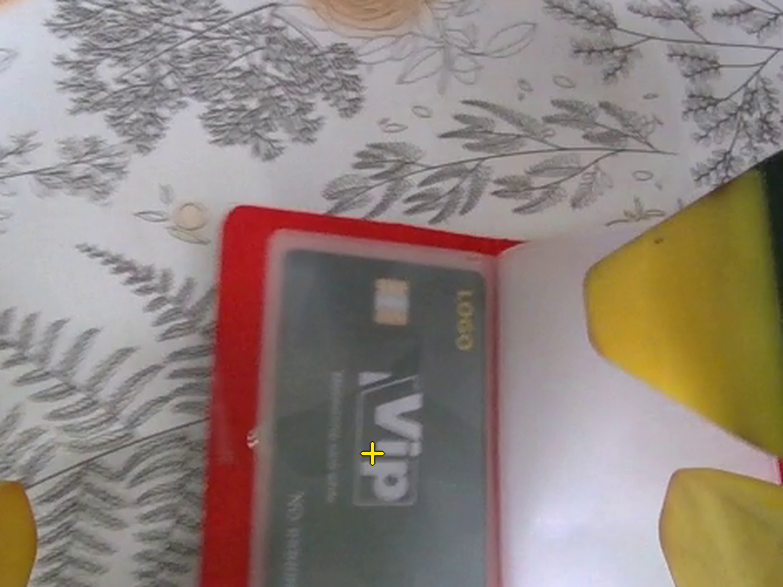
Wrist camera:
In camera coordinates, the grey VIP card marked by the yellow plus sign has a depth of 15.0cm.
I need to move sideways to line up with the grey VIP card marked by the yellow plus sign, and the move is 0.7cm right.
